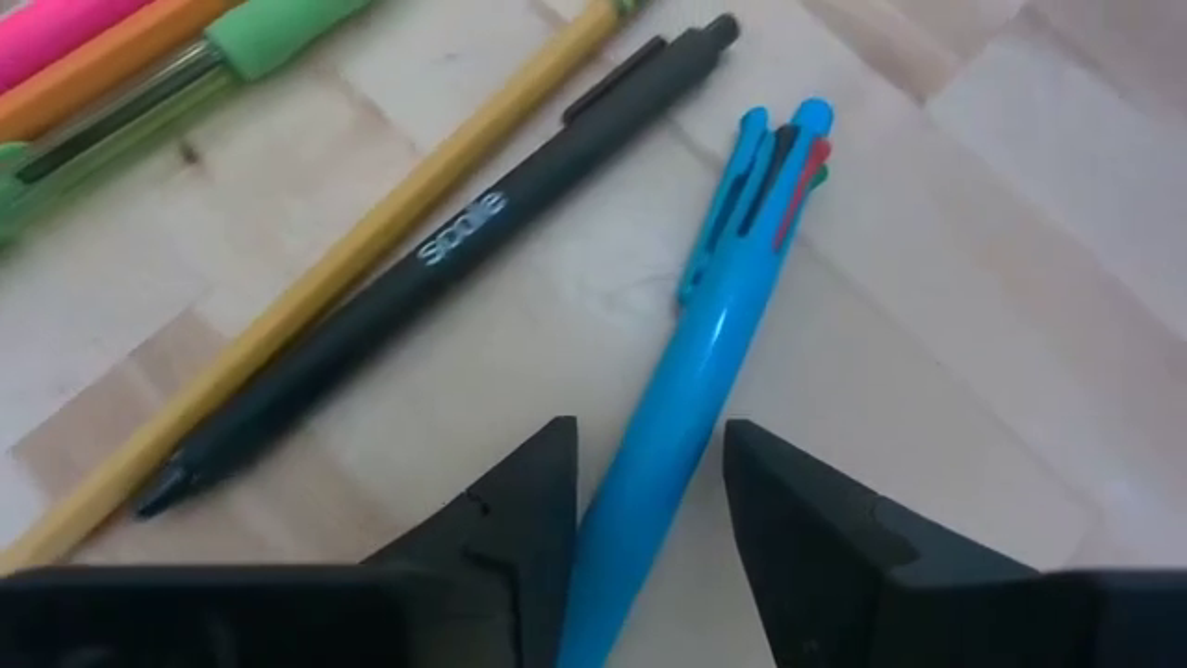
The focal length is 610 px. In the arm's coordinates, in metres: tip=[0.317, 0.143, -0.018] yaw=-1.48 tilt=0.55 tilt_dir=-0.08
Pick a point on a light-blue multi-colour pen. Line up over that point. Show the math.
Light-blue multi-colour pen: pixel (696, 401)
Spot straight below the gripper: (654, 441)
Error right in the image ≈ 0.005 m
Error up in the image ≈ 0.007 m
Image right, in the arm's axes = (cos(yaw), sin(yaw)) = (cos(-1.48), sin(-1.48)) = (0.091, -0.996)
Image up, in the arm's axes = (-sin(yaw), cos(yaw)) = (0.996, 0.091)
Move = error right · image right + error up · image up = 0.005 · (0.091, -0.996) + 0.007 · (0.996, 0.091) = (0.007, -0.004) m
New position = tip + move = (0.317, 0.143) + (0.007, -0.004) = (0.324, 0.139) m
Distance to move = √(0.007² + (-0.004)²) = 0.008 m
Lined up before moving (within 0.02 m)? 0.008 < 0.02, so yes
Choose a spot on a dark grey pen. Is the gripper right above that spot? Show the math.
Dark grey pen: pixel (427, 251)
Spot straight below the gripper: (654, 441)
Error right in the image ≈ -0.041 m
Error up in the image ≈ 0.033 m
Image right, in the arm's axes = (cos(yaw), sin(yaw)) = (cos(-1.48), sin(-1.48)) = (0.091, -0.996)
Image up, in the arm's axes = (-sin(yaw), cos(yaw)) = (0.996, 0.091)
Move = error right · image right + error up · image up = -0.041 · (0.091, -0.996) + 0.033 · (0.996, 0.091) = (0.029, 0.044) m
New position = tip + move = (0.317, 0.143) + (0.029, 0.044) = (0.346, 0.187) m
Distance to move = √(0.029² + 0.044²) = 0.053 m
Lined up (within 0.02 m)? 0.053 ≥ 0.02, so no
